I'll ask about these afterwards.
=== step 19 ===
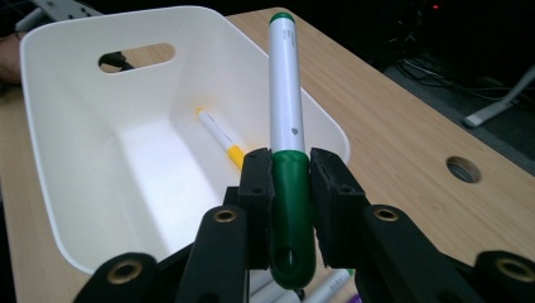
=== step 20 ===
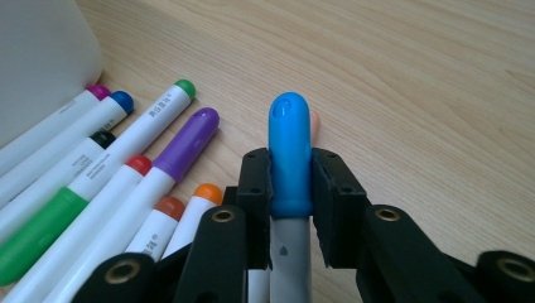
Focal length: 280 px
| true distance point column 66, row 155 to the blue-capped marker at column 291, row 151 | 12.6 cm |
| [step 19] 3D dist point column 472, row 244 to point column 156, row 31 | 42.8 cm |
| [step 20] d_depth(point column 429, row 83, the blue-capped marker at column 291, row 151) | 9.4 cm |
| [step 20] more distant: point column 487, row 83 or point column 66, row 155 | Point column 487, row 83 |
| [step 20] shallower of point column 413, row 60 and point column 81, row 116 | Point column 81, row 116 |
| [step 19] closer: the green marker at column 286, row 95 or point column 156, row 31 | The green marker at column 286, row 95 |
